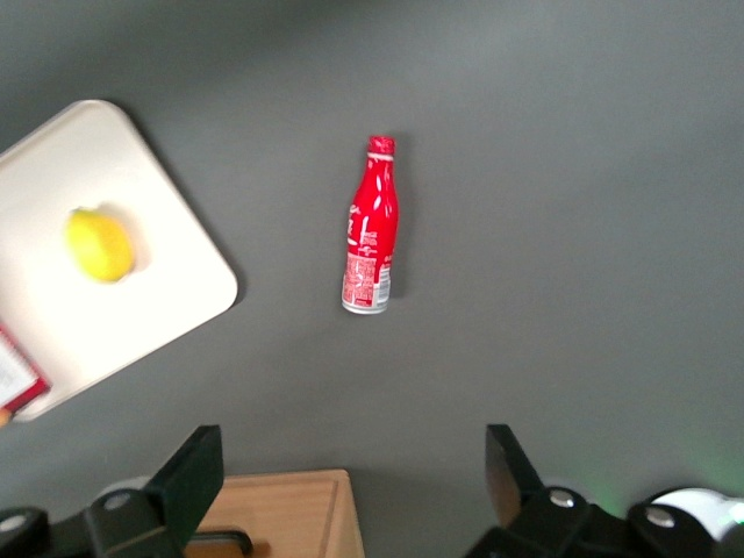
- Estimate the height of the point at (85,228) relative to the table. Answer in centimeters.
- about 3.9 centimeters
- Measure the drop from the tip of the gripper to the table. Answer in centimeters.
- about 36.3 centimeters
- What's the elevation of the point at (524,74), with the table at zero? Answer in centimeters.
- about 0.0 centimeters
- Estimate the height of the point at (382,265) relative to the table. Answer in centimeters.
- about 5.4 centimeters
